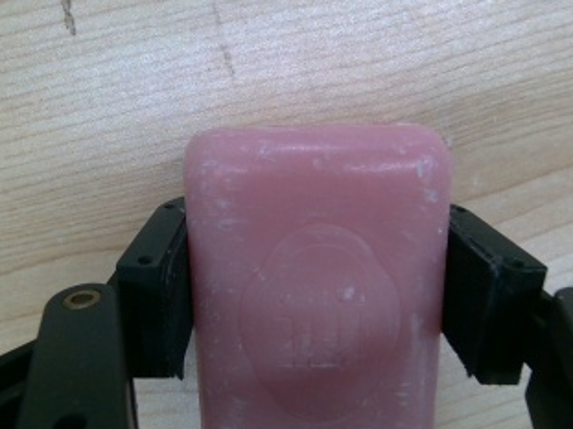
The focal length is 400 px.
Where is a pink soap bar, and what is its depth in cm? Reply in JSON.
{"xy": [315, 201], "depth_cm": 7.1}
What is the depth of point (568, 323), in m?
0.06
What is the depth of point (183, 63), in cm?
9.8
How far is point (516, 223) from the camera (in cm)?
10.5
